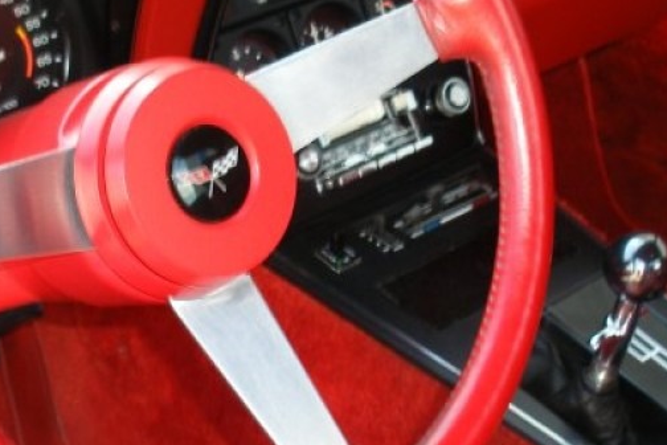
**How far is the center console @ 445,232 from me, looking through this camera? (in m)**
1.316 meters.

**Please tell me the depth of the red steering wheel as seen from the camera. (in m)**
0.870 meters.

